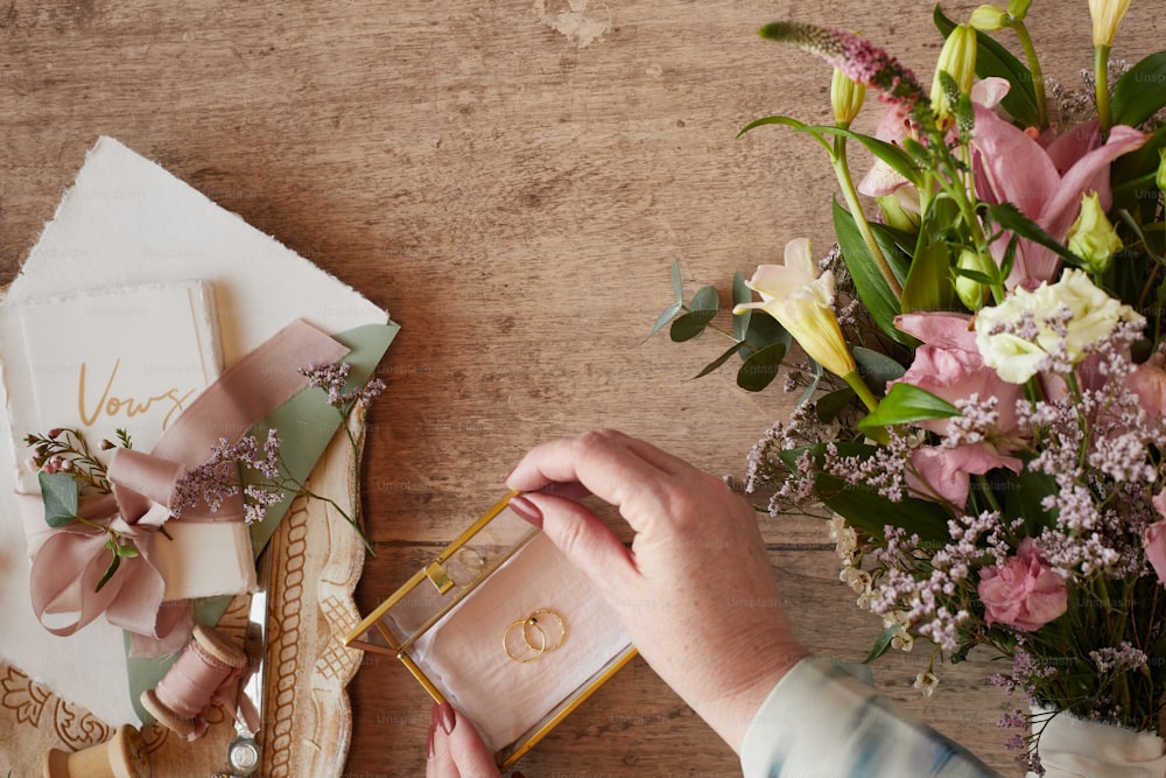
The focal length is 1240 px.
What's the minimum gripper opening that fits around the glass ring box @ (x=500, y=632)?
9.6 centimetres

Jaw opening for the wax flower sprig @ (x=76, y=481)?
5.3 centimetres

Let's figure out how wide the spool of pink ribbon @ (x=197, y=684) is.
3.8 centimetres

